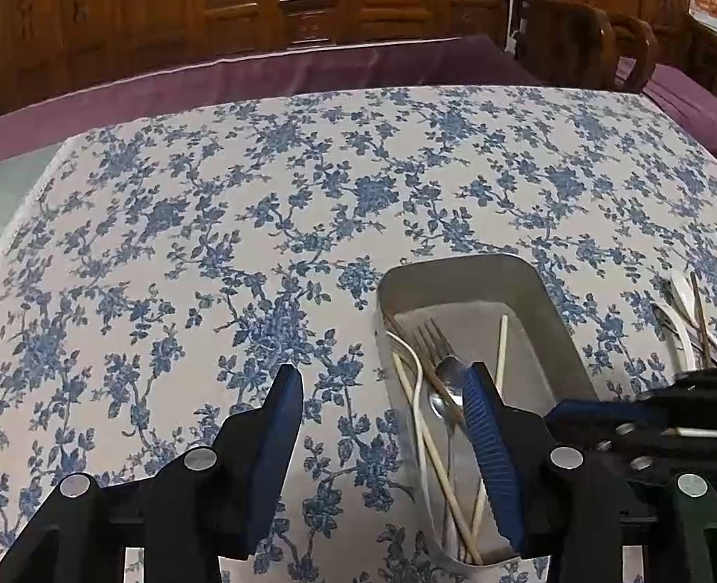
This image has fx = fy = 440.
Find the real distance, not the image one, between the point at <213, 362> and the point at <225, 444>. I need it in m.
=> ~0.242m
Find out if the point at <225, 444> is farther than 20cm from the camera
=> Nope
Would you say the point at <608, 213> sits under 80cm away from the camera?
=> Yep
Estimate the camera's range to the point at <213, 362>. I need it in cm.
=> ~32.5cm
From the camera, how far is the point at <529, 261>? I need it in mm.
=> ~387mm
